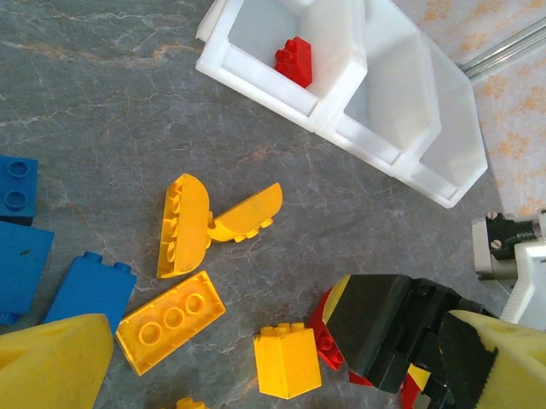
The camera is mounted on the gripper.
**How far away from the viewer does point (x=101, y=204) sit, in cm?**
Its depth is about 20.7 cm.

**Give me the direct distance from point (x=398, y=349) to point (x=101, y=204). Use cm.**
Roughly 19.1 cm in a straight line.

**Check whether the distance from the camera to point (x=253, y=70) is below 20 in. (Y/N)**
Y

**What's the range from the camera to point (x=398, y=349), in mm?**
I'd estimate 173 mm.

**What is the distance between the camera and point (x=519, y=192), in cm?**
About 65.8 cm from the camera.

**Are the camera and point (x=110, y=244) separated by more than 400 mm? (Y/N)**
N

